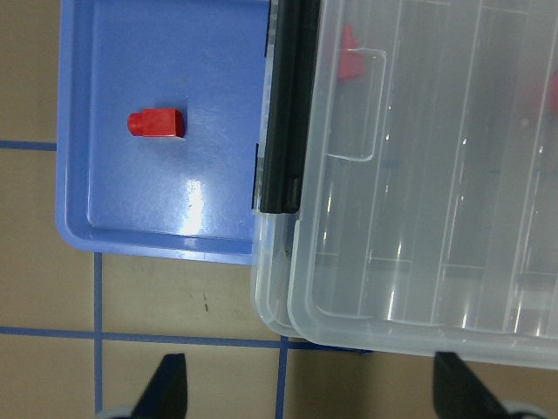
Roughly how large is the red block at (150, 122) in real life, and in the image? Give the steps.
True size ≈ 6.3 cm
Opposite edges: (127, 122), (184, 122)
Size in the image = 184 - 127 = 57 px
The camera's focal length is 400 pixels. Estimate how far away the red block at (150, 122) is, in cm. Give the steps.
Depth = focal length * true size / size in the image = 400 * 6.3 / 57 = 44.2 cm
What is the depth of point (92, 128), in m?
0.481
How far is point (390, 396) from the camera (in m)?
0.528
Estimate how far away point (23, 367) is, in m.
0.523
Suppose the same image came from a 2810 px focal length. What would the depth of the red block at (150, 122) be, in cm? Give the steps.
Depth = focal length * true size / size in the image = 2810 * 6.3 / 57 = 310.6 cm
